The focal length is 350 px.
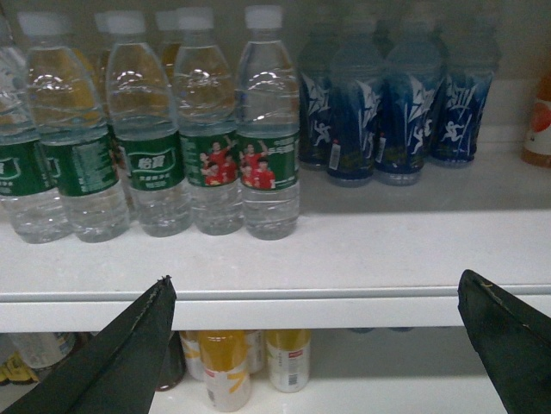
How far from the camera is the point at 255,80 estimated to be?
0.308m

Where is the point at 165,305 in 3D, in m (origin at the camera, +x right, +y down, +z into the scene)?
(-0.032, 0.023, 0.093)

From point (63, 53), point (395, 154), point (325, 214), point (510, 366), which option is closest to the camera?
point (510, 366)

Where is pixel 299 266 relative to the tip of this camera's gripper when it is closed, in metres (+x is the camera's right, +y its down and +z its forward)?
(0.007, 0.024, 0.244)

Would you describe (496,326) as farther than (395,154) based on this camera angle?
No

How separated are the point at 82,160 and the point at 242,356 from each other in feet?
1.023

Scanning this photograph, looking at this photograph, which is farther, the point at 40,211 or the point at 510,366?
the point at 40,211

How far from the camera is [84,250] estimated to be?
37.0 centimetres

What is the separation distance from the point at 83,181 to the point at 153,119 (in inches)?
3.76

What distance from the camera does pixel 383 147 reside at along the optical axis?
48.4cm

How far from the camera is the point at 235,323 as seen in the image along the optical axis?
318 millimetres

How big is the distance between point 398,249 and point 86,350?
33.4cm

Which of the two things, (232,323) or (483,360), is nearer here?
(483,360)

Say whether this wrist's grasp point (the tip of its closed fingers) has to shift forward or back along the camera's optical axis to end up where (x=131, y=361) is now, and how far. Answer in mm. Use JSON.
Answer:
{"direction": "back", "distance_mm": 25}

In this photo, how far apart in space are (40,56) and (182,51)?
122mm

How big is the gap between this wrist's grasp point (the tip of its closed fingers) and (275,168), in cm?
24.6

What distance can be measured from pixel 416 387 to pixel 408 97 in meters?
0.437

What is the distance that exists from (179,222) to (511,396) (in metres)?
0.356

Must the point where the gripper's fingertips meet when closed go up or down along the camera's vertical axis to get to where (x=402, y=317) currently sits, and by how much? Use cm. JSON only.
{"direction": "down", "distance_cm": 6.7}

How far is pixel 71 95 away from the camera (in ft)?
1.018

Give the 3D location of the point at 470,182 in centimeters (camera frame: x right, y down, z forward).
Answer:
(27.2, -5.4, 50.2)

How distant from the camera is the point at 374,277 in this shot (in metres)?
0.328

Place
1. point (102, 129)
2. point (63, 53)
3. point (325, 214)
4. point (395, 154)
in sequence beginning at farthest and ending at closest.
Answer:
point (395, 154)
point (325, 214)
point (102, 129)
point (63, 53)

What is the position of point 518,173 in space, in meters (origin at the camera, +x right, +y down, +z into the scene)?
(0.356, -0.069, 0.521)

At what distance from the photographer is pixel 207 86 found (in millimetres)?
318

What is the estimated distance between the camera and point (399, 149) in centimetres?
47.1

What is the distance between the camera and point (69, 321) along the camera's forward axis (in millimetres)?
314
